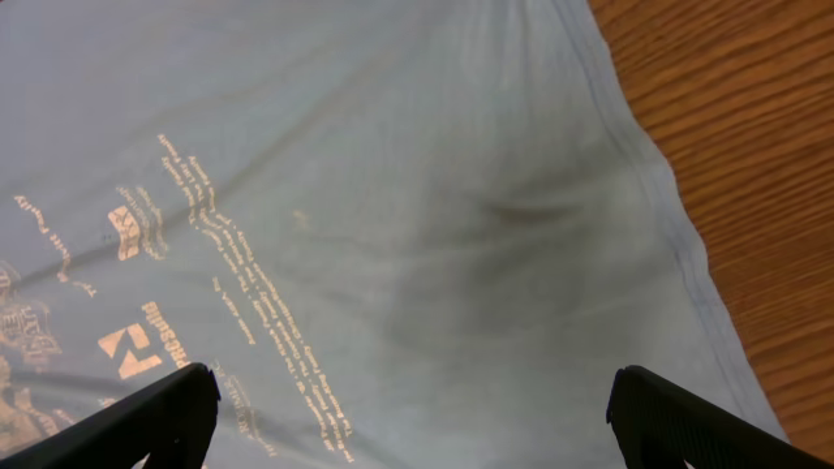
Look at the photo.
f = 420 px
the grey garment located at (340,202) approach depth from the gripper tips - 0.178 metres
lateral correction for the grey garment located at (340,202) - Left
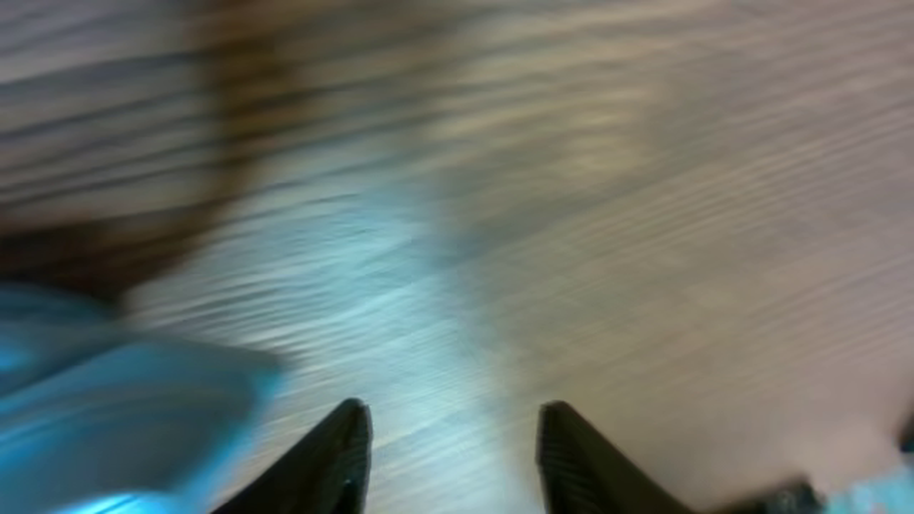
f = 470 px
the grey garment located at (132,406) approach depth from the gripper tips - 0.033 metres
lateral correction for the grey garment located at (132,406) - Left
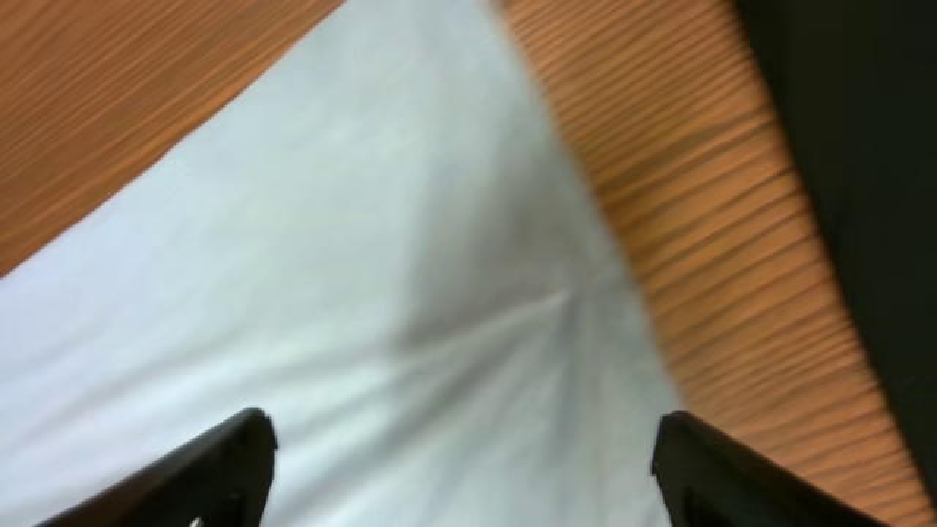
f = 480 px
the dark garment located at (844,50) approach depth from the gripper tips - 0.118 metres
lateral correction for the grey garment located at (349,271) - Left
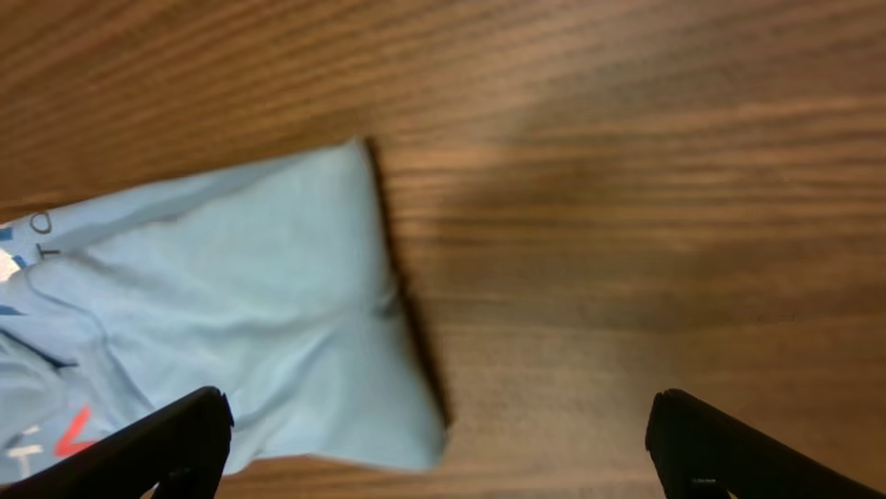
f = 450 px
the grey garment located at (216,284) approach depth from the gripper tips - 0.132 metres
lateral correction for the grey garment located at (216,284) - Left
